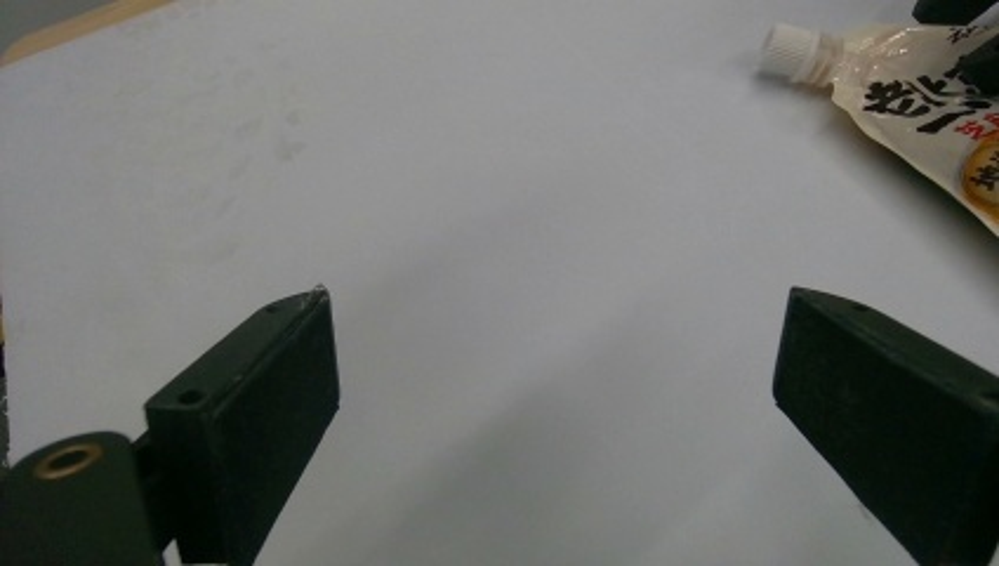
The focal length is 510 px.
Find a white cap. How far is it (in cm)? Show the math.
Location: (792, 41)
Edge pixels: (763, 46), (816, 59)
Span in the image = sqrt((816 - 763)**2 + (59 - 46)**2) = 55 px
True span ~ 2.0 cm
Depth = focal length * true span / span in the image = 510 * 2.0 / 55 = 18.5 cm
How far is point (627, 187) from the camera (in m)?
0.192
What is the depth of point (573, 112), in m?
0.218
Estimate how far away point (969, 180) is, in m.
0.161
